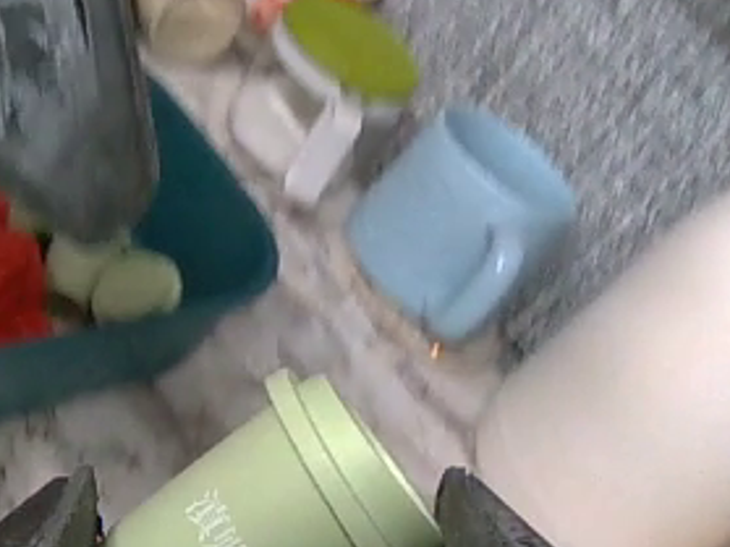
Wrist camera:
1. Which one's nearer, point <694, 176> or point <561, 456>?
point <561, 456>
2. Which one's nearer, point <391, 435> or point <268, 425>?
point <268, 425>
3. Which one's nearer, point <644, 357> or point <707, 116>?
point <644, 357>
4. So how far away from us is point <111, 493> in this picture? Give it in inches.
14.9 in
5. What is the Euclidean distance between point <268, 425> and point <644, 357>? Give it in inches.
13.4 in
